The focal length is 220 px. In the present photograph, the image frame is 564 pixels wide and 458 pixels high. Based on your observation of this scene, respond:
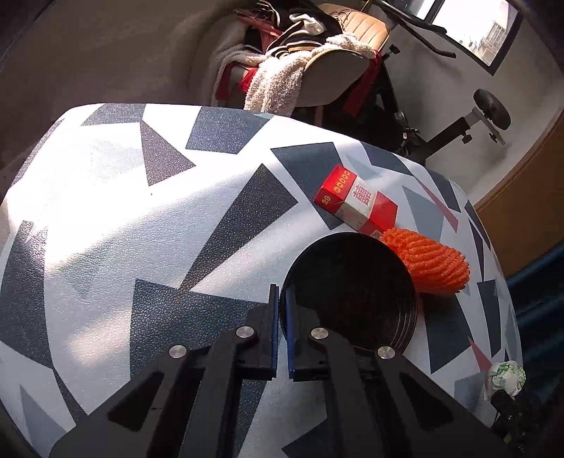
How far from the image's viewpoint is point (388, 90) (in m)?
0.76

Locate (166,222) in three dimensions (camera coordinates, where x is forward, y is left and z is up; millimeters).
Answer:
(164, 96, 10)

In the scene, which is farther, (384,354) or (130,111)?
(130,111)

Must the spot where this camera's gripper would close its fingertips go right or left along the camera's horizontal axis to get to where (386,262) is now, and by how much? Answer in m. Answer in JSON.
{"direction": "right", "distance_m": 0.074}

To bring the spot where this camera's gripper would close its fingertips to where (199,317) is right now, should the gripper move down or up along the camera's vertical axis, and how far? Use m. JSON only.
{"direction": "down", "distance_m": 0.023}

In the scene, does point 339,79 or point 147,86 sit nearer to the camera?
point 339,79

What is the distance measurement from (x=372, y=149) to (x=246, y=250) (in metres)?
0.30

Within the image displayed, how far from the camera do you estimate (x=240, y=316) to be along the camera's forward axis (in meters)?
0.14

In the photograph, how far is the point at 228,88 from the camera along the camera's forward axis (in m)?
0.62

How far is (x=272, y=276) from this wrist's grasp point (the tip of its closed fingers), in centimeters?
3.8

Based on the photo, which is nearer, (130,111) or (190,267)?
(190,267)

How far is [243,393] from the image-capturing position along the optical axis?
0.380 feet

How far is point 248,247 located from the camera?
17.5 cm

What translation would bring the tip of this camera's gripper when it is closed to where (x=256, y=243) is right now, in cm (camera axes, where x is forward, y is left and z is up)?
(4.9, 2.0, 2.7)

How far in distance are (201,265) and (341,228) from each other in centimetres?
13.9

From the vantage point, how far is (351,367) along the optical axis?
56 mm

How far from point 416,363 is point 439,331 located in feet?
0.18

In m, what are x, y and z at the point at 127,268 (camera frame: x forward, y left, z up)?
(0.135, 0.117, -0.026)

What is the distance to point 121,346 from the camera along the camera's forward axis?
0.345ft

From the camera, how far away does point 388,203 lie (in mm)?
224

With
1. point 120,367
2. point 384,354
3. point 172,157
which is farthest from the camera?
point 172,157

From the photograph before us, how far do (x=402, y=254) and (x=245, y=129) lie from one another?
0.24 meters

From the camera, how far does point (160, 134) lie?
0.709 ft

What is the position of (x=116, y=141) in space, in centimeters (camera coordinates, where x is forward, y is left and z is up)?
(19.1, 20.1, 11.3)

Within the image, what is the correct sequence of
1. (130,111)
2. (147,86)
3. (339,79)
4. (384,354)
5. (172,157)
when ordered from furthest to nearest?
(147,86) > (339,79) > (130,111) > (172,157) > (384,354)

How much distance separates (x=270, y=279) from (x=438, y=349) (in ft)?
0.68

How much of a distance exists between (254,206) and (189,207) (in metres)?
0.06
